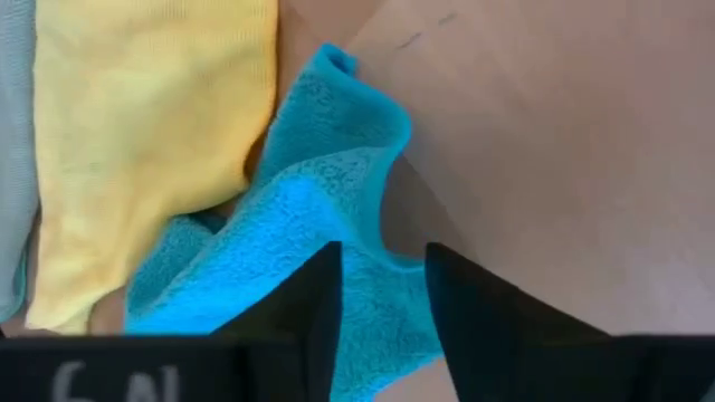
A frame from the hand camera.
the fuzzy teal cloth at (303,212) offset from gripper (L/R) (cm): 3.0 to the left
gripper advance to level with the fuzzy teal cloth at (303,212) (cm): 2.8
